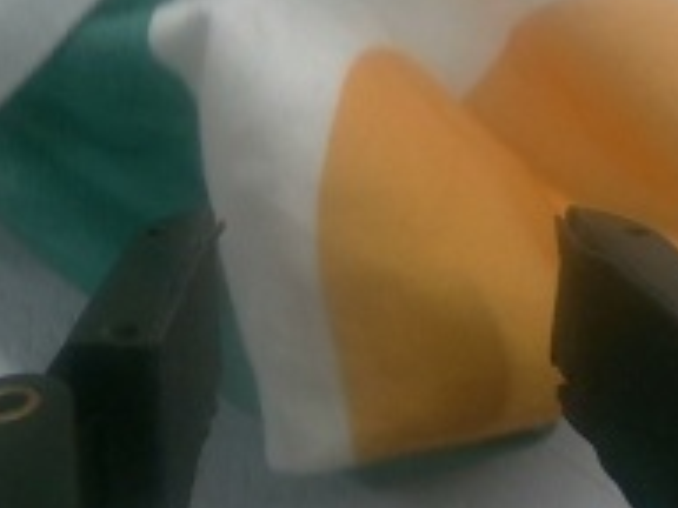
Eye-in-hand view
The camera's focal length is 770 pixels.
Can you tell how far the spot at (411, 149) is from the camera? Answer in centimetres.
Roughly 13.1 centimetres.
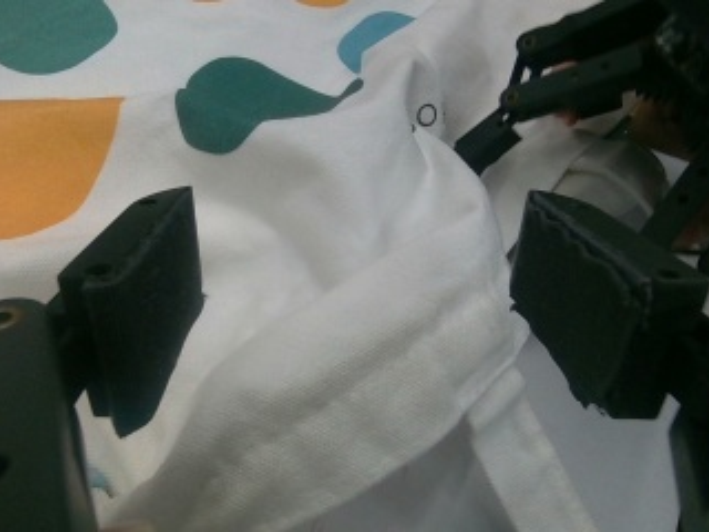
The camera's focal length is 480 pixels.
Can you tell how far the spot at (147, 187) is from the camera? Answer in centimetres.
Roughly 17.2 centimetres.
